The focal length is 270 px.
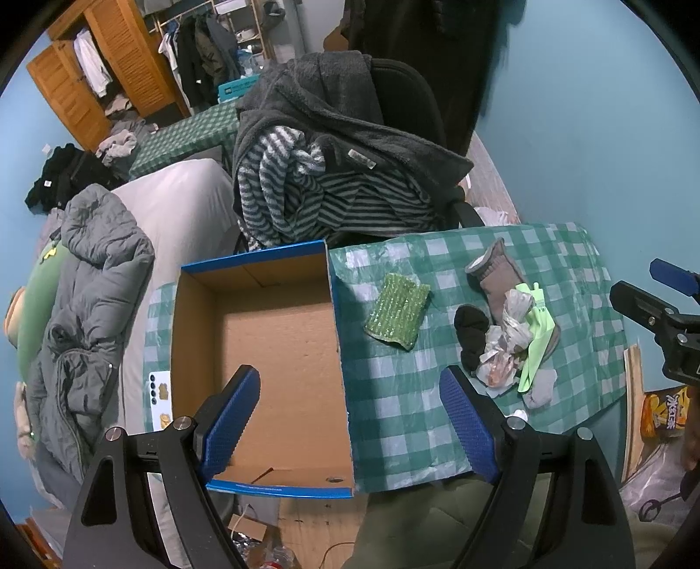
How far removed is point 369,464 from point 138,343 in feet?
2.69

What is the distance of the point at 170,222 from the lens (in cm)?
84.6

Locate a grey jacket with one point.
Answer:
(87,297)

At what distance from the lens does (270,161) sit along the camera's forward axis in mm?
438

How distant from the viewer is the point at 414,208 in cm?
61.2

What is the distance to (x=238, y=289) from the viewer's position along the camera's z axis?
431 millimetres

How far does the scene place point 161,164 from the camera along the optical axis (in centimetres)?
123.8

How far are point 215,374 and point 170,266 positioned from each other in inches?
24.14

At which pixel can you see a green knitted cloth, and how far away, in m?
(397, 310), 0.392 m

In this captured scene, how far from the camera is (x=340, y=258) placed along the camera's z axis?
1.461 ft

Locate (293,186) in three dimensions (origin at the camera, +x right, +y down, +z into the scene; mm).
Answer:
(-123, -241, 558)

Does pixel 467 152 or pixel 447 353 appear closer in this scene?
pixel 447 353

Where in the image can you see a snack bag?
[665, 413]

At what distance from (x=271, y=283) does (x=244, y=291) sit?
0.174 feet

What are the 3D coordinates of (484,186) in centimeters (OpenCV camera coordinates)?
(58.8, -46.4, 98.2)

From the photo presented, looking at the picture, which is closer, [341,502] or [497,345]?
[497,345]

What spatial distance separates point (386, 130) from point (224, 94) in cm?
174.4

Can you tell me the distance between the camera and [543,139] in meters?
0.53

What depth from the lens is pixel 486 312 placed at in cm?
39.2
